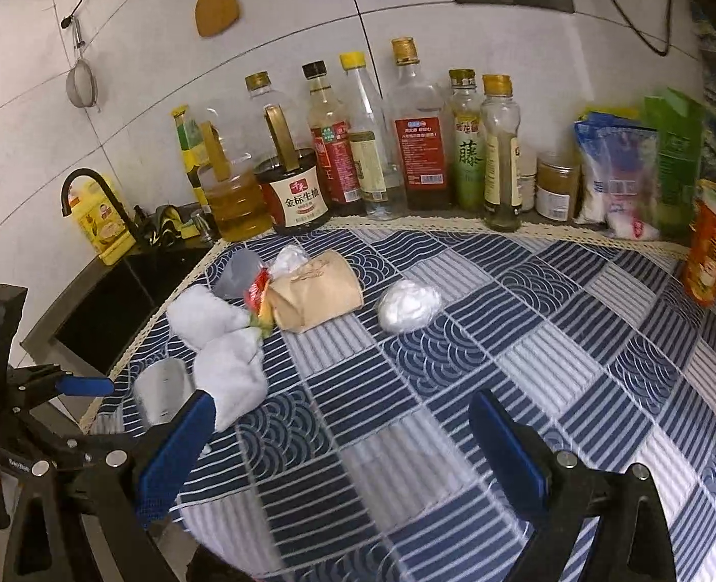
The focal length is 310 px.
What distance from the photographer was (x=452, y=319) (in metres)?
0.29

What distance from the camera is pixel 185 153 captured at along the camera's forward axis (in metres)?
0.49

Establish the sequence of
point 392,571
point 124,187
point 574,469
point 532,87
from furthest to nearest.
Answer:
point 124,187 > point 532,87 > point 392,571 > point 574,469

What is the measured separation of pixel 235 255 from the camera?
362 millimetres

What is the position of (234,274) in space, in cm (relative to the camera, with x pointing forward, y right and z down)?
(35.4, -14.7, -2.1)

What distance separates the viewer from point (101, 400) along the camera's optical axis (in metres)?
0.29

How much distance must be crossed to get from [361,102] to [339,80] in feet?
0.27

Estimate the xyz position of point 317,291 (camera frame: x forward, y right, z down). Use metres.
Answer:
(0.296, -0.038, 0.000)

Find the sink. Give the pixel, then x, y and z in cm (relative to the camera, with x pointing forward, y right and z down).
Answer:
(104, 305), at (61.9, -66.2, 2.9)

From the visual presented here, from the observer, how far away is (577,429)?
0.18 meters

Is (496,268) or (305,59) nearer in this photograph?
(496,268)

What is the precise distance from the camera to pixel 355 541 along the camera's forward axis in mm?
157

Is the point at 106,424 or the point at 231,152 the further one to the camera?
the point at 231,152

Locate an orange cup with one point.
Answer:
[713, 245]

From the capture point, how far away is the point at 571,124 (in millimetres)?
321

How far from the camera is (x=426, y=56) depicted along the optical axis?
337 millimetres

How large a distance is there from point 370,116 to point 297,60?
17.7cm

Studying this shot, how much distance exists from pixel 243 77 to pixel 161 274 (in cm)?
49.0

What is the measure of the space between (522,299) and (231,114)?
46.3 cm
